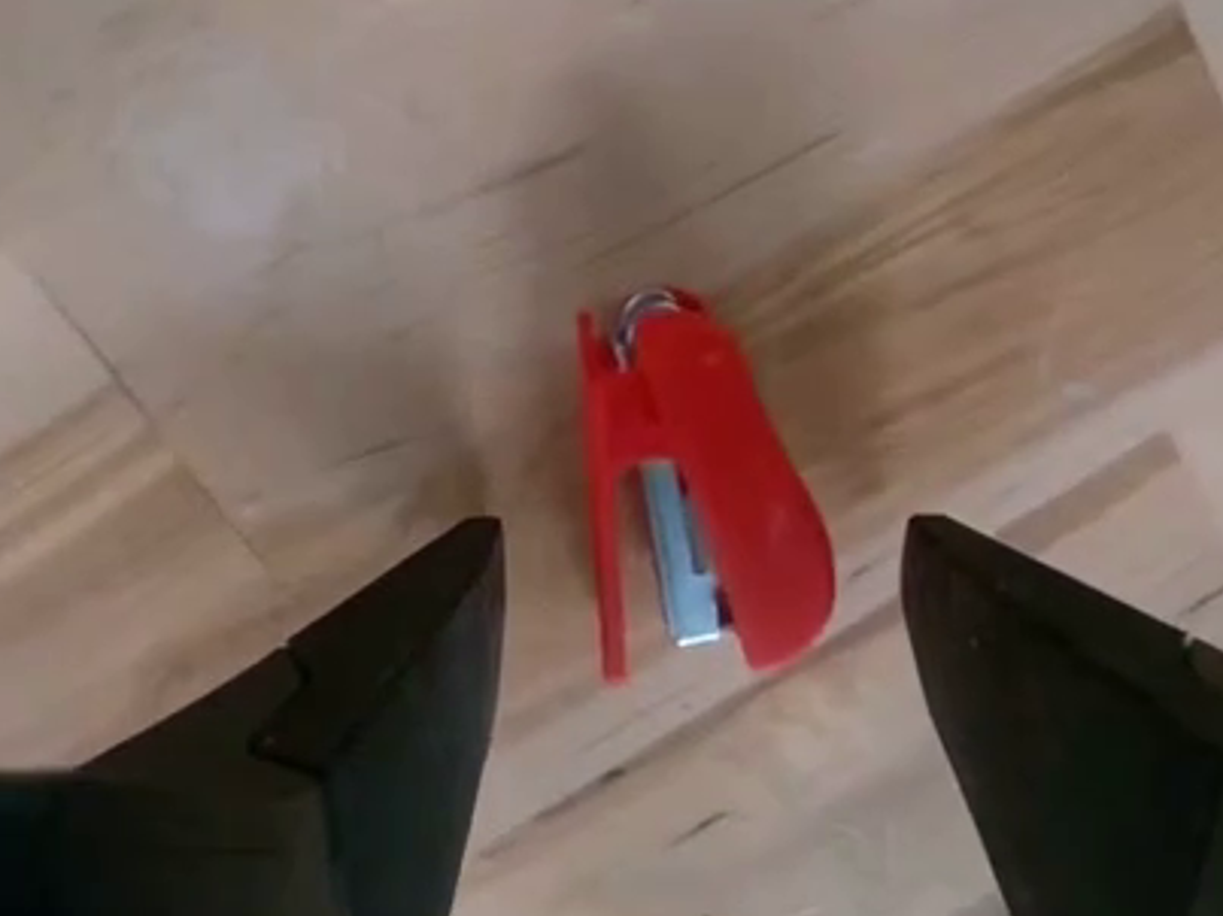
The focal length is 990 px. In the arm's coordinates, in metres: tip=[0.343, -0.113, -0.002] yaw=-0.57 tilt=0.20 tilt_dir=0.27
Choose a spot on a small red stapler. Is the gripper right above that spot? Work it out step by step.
Small red stapler: pixel (699, 483)
Spot straight below the gripper: (719, 553)
Offset right in the picture: about -0.005 m
Offset up in the picture: about 0.012 m
Picture right, in the arm's axes = (cos(yaw), sin(yaw)) = (cos(-0.57), sin(-0.57)) = (0.842, -0.540)
Picture up, in the arm's axes = (-sin(yaw), cos(yaw)) = (0.540, 0.842)
Move = offset right * picture right + offset up * picture up = -0.005 * (0.842, -0.540) + 0.012 * (0.540, 0.842) = (0.002, 0.013) m
Goal = tip + move = (0.343, -0.113) + (0.002, 0.013) = (0.345, -0.100) m
Distance to move = sqrt(0.002^2 + 0.013^2) = 0.013 m
Lined up (within 0.02 m)? 0.013 < 0.02, so yes
